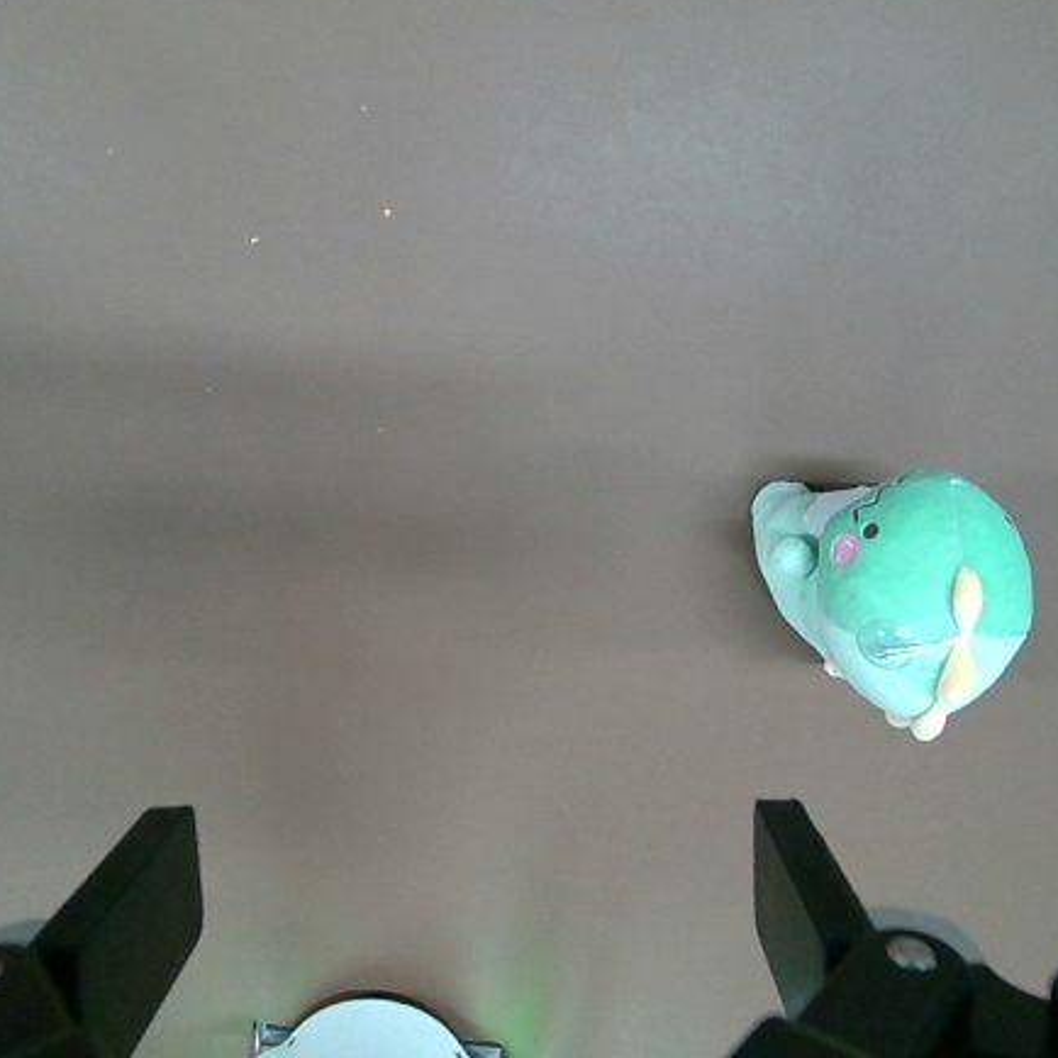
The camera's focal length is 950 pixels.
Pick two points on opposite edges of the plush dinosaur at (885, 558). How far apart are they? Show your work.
Real span ~ 13.8 cm
Endpoints: (826, 493), (996, 679)
Span in the image = sqrt((996 - 826)**2 + (679 - 493)**2) = 252 px
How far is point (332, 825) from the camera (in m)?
0.670
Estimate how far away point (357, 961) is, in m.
0.698
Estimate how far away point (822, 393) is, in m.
0.593
